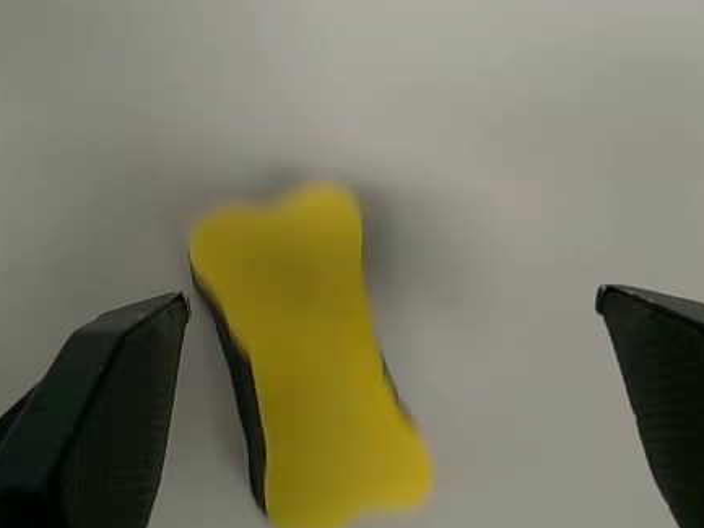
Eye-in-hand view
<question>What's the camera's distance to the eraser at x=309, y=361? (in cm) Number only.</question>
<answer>14.3</answer>
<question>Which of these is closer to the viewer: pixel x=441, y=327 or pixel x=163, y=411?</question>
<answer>pixel x=163, y=411</answer>
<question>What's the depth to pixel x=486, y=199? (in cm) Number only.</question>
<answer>16.9</answer>
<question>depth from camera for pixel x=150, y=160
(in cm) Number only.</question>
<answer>14.3</answer>
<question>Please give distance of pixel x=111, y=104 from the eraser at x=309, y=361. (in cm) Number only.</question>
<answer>7.4</answer>
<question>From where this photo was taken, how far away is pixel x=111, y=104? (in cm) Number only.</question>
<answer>14.3</answer>
